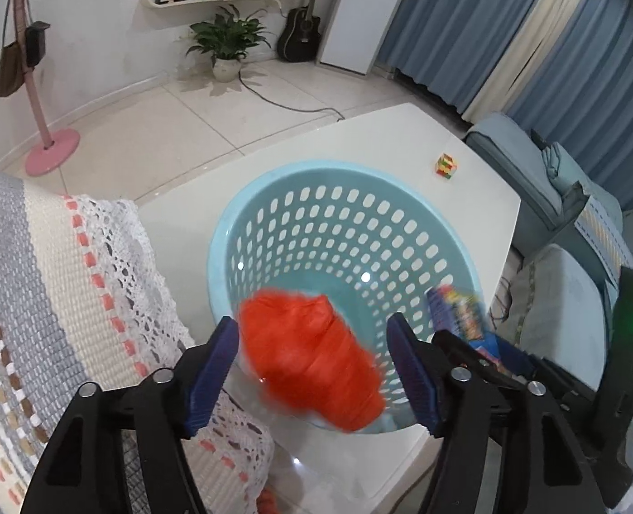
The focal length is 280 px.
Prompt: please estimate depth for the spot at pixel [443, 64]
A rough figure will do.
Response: 175 centimeters

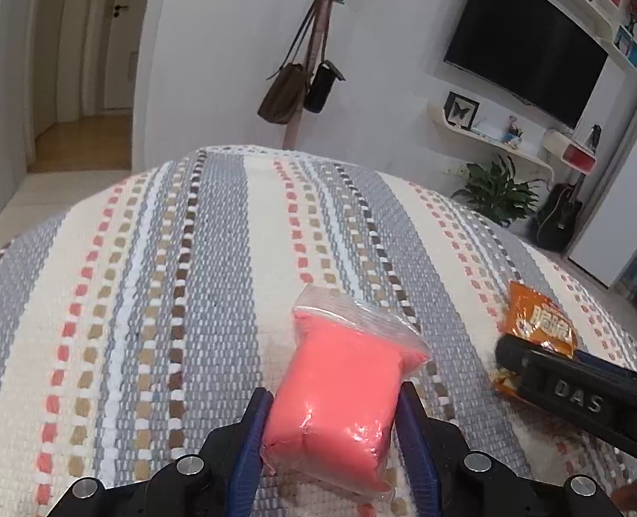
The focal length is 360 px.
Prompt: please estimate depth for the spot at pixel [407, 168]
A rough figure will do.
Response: 189 centimeters

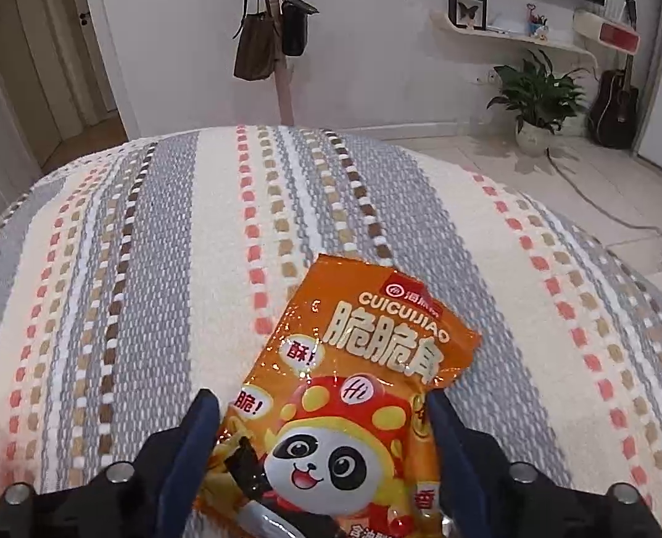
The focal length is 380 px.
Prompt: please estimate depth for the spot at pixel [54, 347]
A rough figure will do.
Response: 14 centimeters

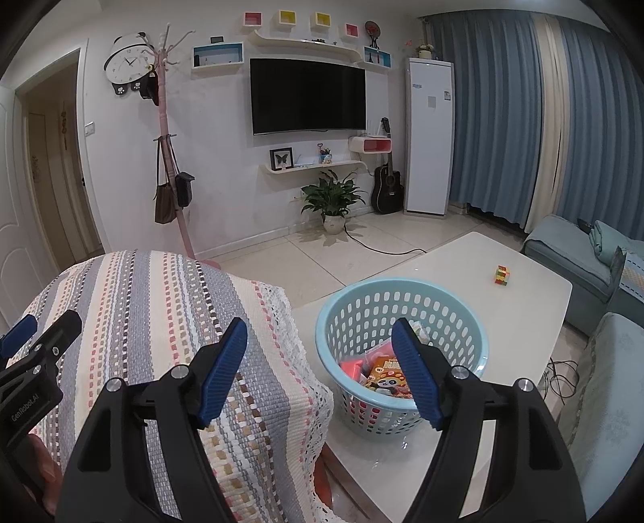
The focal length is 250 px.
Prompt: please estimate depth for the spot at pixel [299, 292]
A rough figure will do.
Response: 148 centimeters

